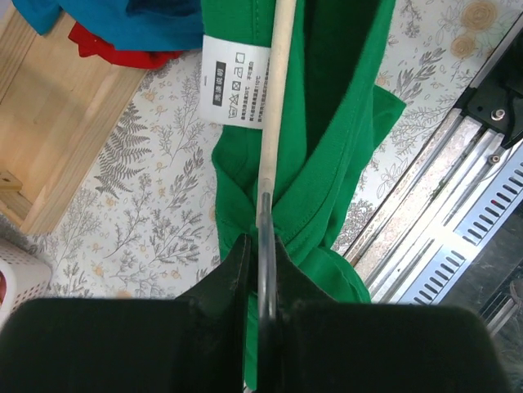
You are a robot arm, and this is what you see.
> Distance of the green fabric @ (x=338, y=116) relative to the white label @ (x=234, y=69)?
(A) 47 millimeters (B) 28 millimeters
(A)
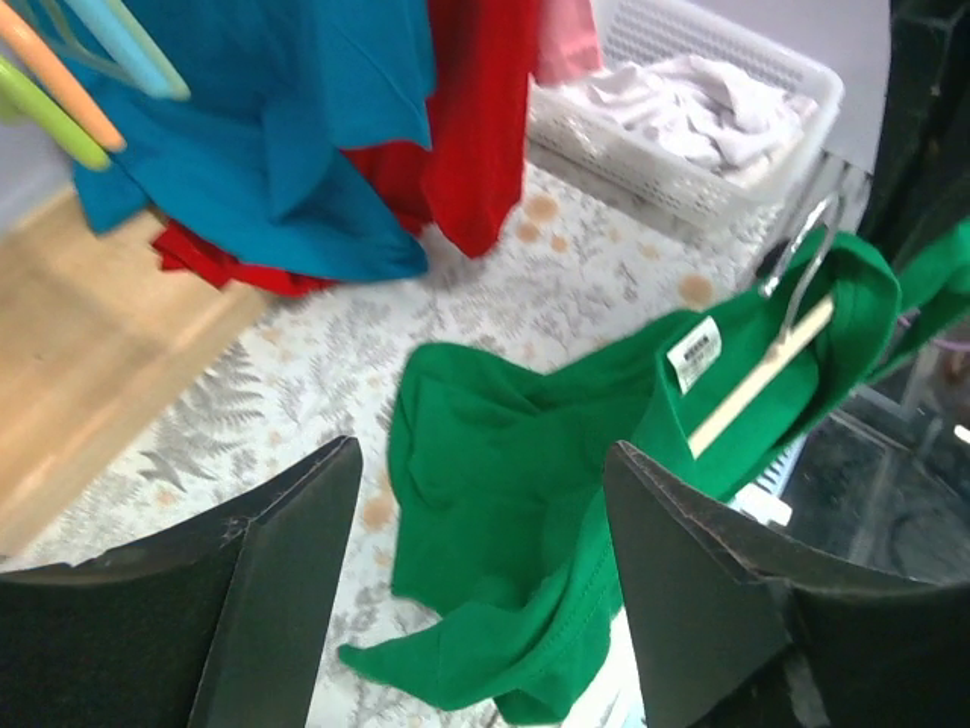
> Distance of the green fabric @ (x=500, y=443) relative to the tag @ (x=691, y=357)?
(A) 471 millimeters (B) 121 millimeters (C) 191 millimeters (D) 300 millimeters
(D)
